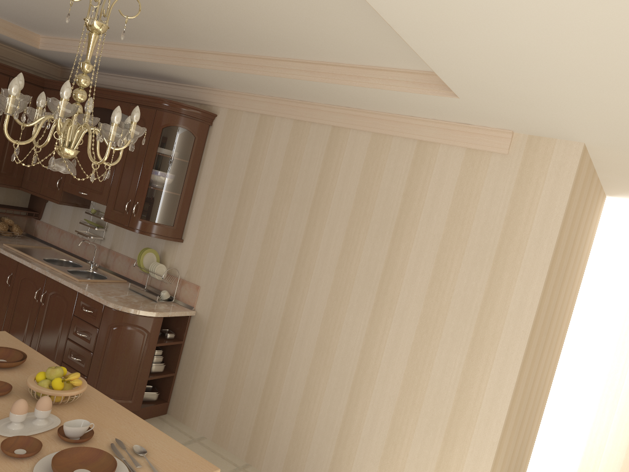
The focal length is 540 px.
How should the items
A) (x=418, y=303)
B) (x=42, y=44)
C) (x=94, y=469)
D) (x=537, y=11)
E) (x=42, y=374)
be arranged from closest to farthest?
1. (x=537, y=11)
2. (x=94, y=469)
3. (x=42, y=374)
4. (x=418, y=303)
5. (x=42, y=44)

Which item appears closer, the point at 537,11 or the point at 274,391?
the point at 537,11

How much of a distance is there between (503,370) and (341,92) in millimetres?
1793

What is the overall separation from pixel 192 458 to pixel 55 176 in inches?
134

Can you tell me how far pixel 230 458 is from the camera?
148 inches

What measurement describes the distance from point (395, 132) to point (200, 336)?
2061 millimetres

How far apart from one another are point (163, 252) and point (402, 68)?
250 cm

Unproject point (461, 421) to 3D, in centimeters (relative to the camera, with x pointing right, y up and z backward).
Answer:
(82, -103, -303)

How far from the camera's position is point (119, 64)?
4192 millimetres

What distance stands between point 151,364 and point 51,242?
2.00 metres

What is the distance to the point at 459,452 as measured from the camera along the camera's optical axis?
9.90 feet

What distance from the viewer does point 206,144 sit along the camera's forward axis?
13.8ft

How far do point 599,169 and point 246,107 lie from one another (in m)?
2.43

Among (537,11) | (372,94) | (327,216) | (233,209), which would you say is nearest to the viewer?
(537,11)

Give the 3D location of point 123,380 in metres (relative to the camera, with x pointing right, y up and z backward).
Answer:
(-1.32, -0.99, -3.76)

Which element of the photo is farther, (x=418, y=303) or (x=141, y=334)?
(x=141, y=334)

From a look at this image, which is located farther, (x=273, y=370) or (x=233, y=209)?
(x=233, y=209)

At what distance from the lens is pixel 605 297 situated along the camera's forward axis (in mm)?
4935

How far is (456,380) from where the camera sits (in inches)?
121

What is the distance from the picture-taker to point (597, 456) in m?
4.86

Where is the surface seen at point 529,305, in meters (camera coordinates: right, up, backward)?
(1.14, -0.37, -2.90)

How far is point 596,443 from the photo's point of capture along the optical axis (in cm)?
487

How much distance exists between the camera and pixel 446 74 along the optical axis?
7.47ft
